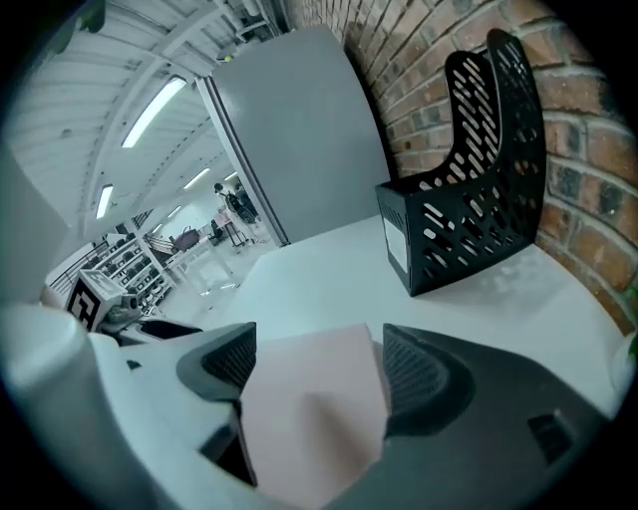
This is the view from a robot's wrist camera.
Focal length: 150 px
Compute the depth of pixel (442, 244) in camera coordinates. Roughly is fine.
roughly 13 centimeters
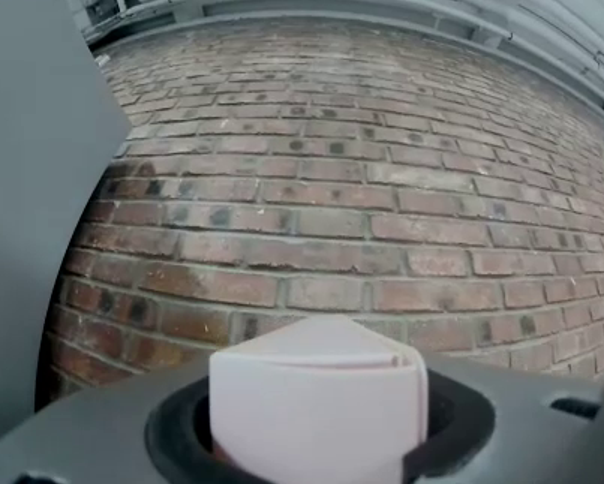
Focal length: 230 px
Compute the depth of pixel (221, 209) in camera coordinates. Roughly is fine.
roughly 38 centimeters
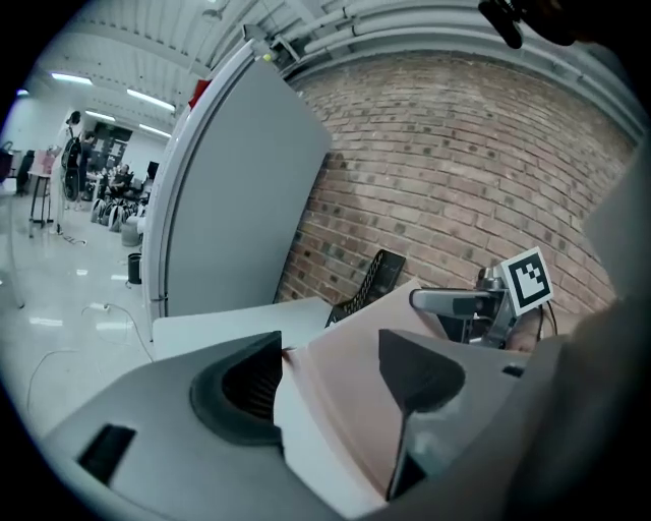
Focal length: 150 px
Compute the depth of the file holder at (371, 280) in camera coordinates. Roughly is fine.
roughly 55 centimeters
